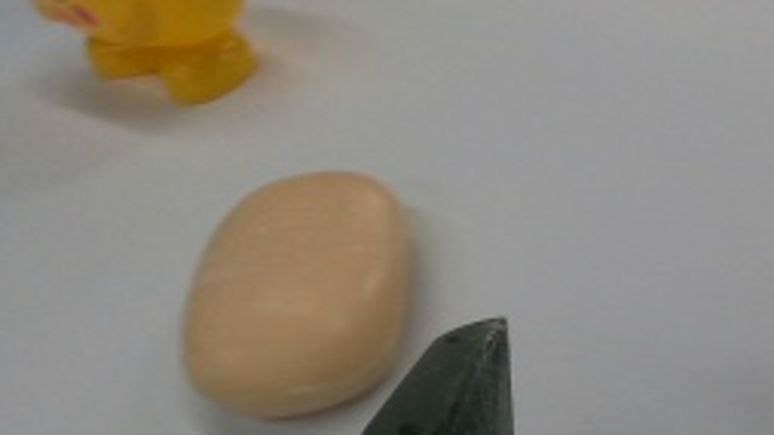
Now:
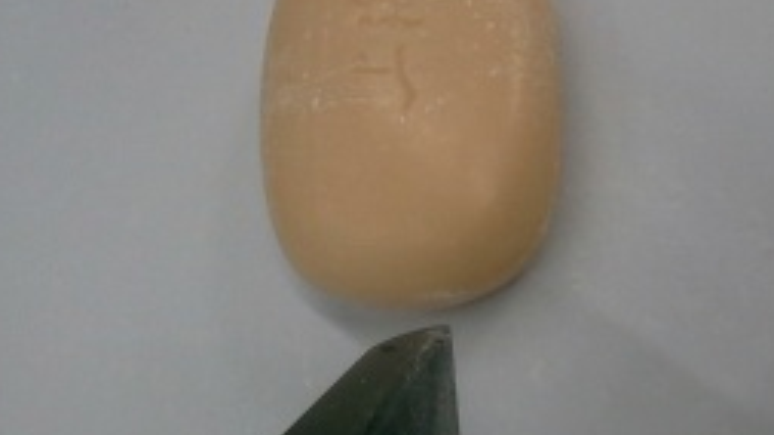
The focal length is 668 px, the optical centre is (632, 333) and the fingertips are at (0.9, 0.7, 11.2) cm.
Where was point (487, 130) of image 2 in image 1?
[348, 280]
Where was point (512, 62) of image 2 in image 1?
[371, 245]
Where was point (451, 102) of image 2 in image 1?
[324, 267]
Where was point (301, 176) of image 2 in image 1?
[209, 318]
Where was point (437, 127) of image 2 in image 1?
[312, 281]
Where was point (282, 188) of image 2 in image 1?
[195, 329]
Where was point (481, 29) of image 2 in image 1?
[351, 228]
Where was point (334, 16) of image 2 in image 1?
[252, 229]
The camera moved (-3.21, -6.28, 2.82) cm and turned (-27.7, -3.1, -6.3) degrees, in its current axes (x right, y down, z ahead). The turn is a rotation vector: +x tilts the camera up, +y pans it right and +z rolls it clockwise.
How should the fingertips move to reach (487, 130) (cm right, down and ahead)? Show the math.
Match in image 1: (348, 280)
Lens distortion: small
Without the rotation = (348, 280) rotated by (27.7, 3.1, 6.3) degrees = (370, -119)
Disparity in y = -119 - 130 = -249 px
Pixels from centre = -119 - 333 = -452 px
Depth = (focal length * move down - pixels from centre * move ahead) / disparity = (668 * (-6.28) - (-452) * 2.82) / (-249) = (-4195.04 - (-1274.64)) / (-249) = -2920.4 / (-249) = 11.7 cm
Right of the camera = (x - centre x) * depth / focal length = (487 - 632) * 11.7 / 668 = -2.5 cm
Down from the camera = (y - centre y) * depth / focal length = (130 - 333) * 11.7 / 668 = -3.6 cm
Offset = (right, down, depth) - fingertips = (-2.5, -3.6, 11.7) - (0.9, 0.7, 11.2) = (-3.4, -4.3, 0.5) cm
If I closed now, would that point be between the fingertips? no
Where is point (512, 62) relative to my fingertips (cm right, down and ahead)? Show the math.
Match in image 1: (371, 245)
Lens distortion: small
Without the rotation = (371, 245) rotated by (27.7, 3.1, 6.3) degrees = (393, -167)
Disparity in y = -167 - 62 = -229 px
Pixels from centre = -167 - 333 = -500 px
Depth = (focal length * move down - pixels from centre * move ahead) / disparity = (668 * (-6.28) - (-500) * 2.82) / (-229) = (-4195.04 - (-1410)) / (-229) = -2785.04 / (-229) = 12.2 cm
Right of the camera = (x - centre x) * depth / focal length = (512 - 632) * 12.2 / 668 = -2.2 cm
Down from the camera = (y - centre y) * depth / focal length = (62 - 333) * 12.2 / 668 = -4.9 cm
Offset = (right, down, depth) - fingertips = (-2.2, -4.9, 12.2) - (0.9, 0.7, 11.2) = (-3.1, -5.6, 1.0) cm
If I closed now, would that point be between the fingertips? no
